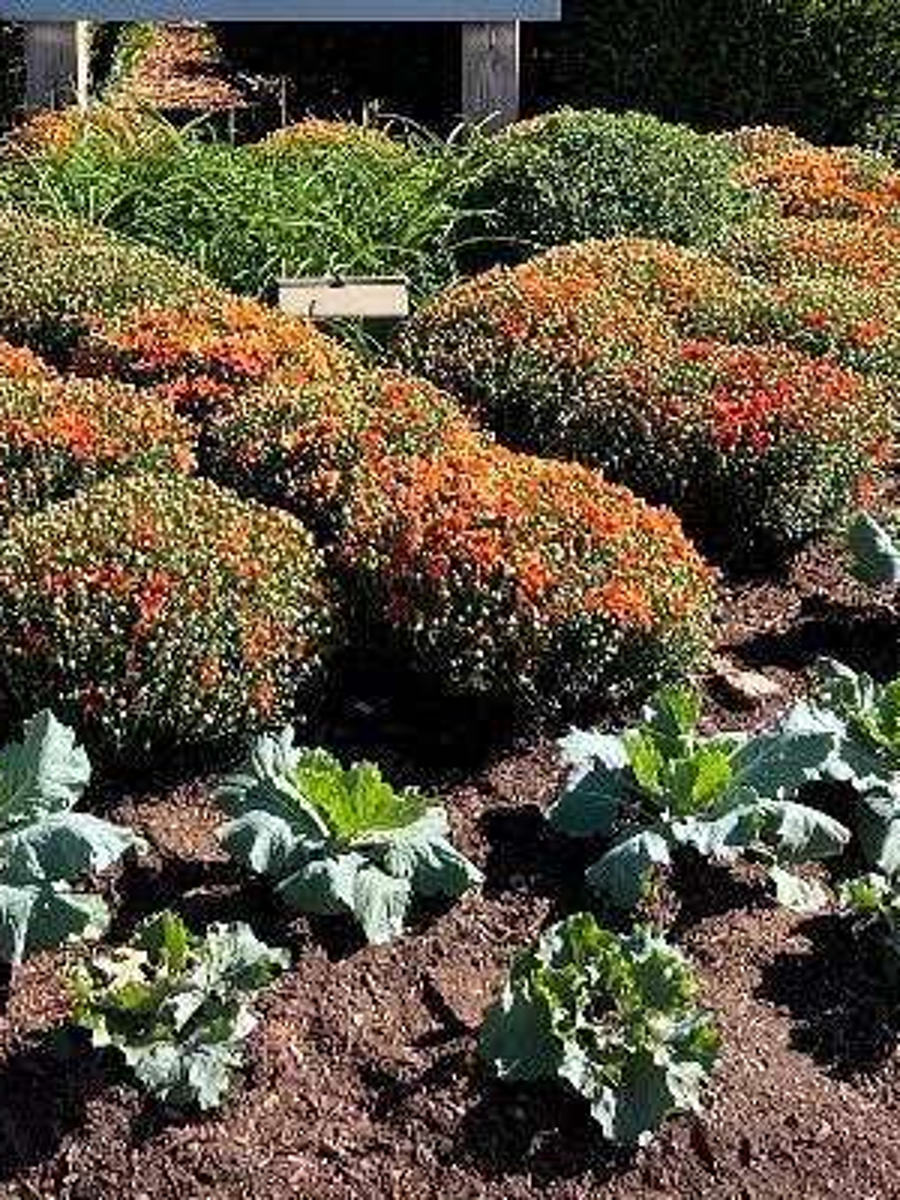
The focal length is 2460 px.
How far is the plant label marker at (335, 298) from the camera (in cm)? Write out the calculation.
Edges: (274, 298), (410, 298)
Actual span parallel to the image plane ≈ 32.5 cm
Span in pixels = 410 - 274 = 136 px
Depth = focal length × actual span / span in pixels = 2460 × 32.5 / 136 = 587.9 cm
